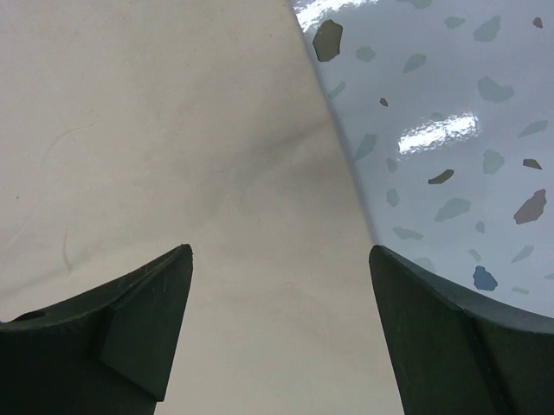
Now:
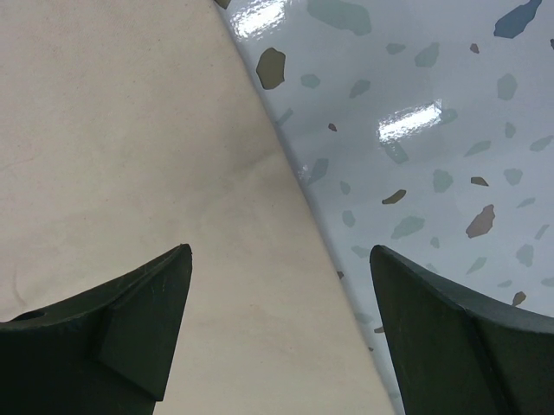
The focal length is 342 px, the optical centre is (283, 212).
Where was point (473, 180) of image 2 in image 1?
[525, 162]
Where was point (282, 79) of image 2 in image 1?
[337, 52]
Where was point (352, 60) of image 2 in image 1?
[409, 34]
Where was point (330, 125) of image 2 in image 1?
[381, 100]
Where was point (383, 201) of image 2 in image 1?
[429, 181]
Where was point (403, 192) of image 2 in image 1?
[451, 172]
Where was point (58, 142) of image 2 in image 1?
[118, 108]
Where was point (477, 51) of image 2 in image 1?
[540, 25]
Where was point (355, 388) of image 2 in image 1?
[384, 377]
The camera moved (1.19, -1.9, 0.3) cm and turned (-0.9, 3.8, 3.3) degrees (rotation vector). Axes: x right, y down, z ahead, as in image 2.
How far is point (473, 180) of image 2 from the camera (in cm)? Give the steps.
Match in image 1: (525, 162)
Lens distortion: small
Without the rotation = (525, 162) rotated by (0.9, -3.8, -3.3) degrees = (490, 146)
Disparity in y = 146 - 180 = -34 px
Pixels from centre = 146 - 212 = -66 px
Depth = (focal length × move down - pixels from centre × move ahead) / disparity = (342 × (-1.9) - (-66) × 0.3) / (-34) = (-649.8 - (-19.8)) / (-34) = -630 / (-34) = 18.5 cm
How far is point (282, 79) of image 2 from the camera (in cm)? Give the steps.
Match in image 1: (337, 52)
Lens distortion: small
Without the rotation = (337, 52) rotated by (0.9, -3.8, -3.3) degrees = (305, 44)
Disparity in y = 44 - 79 = -35 px
Pixels from centre = 44 - 212 = -168 px
Depth = (focal length × move down - pixels from centre × move ahead) / disparity = (342 × (-1.9) - (-168) × 0.3) / (-35) = (-649.8 - (-50.4)) / (-35) = -599.4 / (-35) = 17.1 cm
